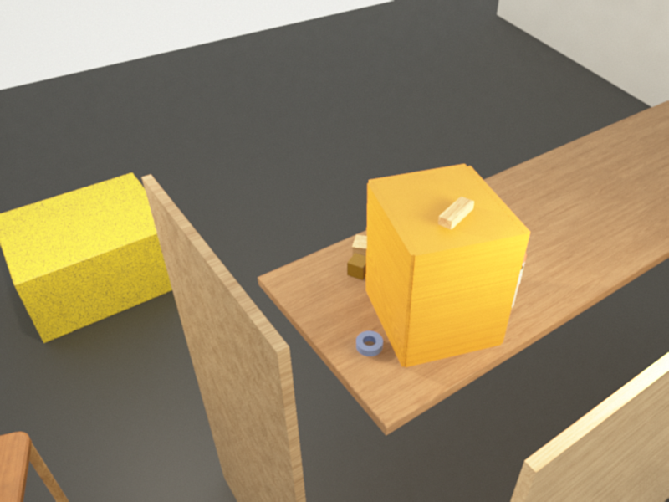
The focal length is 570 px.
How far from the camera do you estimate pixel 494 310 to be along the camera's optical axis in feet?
4.086

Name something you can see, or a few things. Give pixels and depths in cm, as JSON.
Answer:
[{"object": "block", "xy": [357, 266], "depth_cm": 149.2}]

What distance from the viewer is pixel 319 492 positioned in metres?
1.919

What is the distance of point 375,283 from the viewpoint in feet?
4.501

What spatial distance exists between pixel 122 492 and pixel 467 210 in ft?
5.079

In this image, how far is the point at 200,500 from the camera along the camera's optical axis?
1905mm

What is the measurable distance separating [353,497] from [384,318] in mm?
862

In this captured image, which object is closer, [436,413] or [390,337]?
[390,337]

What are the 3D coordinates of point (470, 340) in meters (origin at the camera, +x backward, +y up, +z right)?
(-1.289, -0.204, 0.309)

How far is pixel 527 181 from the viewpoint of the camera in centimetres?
187.8

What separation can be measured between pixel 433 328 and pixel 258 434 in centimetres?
42.8

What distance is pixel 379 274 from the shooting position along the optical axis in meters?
1.328

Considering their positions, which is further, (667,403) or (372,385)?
(372,385)

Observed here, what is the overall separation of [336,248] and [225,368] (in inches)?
21.62

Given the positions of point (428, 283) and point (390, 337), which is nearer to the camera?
point (428, 283)

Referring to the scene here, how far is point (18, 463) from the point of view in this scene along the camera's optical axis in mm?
1519

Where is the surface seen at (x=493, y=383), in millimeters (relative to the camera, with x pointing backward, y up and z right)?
(-2252, -526, 632)

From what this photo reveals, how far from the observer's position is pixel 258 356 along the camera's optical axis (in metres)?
0.918
